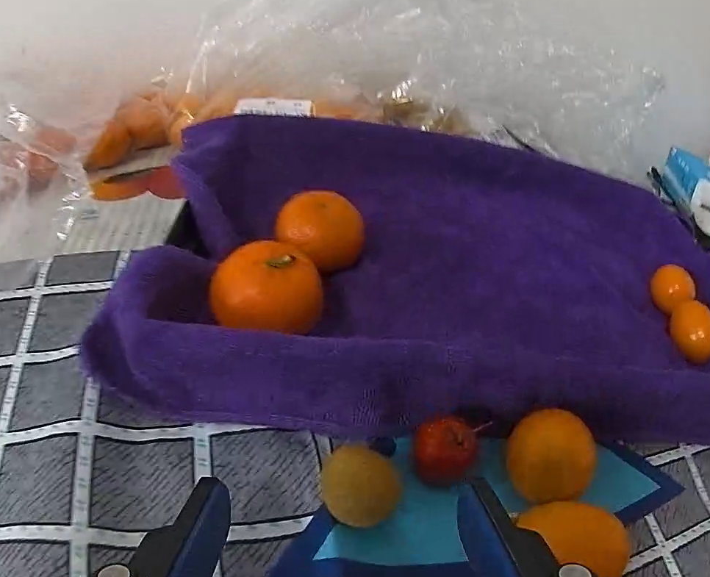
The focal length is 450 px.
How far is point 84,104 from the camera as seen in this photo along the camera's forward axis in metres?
0.257

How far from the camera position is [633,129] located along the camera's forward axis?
381 mm

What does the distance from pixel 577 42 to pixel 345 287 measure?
339 millimetres

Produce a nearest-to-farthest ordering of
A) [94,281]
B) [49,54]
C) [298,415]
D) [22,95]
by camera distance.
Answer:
[298,415] < [94,281] < [22,95] < [49,54]

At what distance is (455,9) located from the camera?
0.344m

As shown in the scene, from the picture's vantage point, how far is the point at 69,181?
0.193 m

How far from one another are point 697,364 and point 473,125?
22.9 centimetres

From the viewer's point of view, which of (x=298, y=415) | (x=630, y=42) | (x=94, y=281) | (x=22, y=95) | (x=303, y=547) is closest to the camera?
(x=303, y=547)

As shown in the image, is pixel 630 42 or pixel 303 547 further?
pixel 630 42

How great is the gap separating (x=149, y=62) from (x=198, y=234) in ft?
0.884

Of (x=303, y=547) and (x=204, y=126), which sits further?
(x=204, y=126)

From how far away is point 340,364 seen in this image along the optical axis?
13.5 centimetres

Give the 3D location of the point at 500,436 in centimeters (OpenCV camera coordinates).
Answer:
(5.3, 5.2, 15.2)

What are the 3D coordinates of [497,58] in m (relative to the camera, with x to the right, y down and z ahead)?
(0.125, -0.211, 0.354)

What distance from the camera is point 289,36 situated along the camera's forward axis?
1.070ft

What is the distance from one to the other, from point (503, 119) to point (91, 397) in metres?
0.337

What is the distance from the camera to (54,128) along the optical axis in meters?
0.228

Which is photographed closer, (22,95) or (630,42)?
(22,95)

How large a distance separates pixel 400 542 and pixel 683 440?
0.149 meters

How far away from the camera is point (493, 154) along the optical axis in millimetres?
300

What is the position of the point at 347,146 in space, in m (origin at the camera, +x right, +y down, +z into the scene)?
(-0.005, -0.093, 0.286)

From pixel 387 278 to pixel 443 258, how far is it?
3.9 centimetres

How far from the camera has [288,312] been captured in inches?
6.10
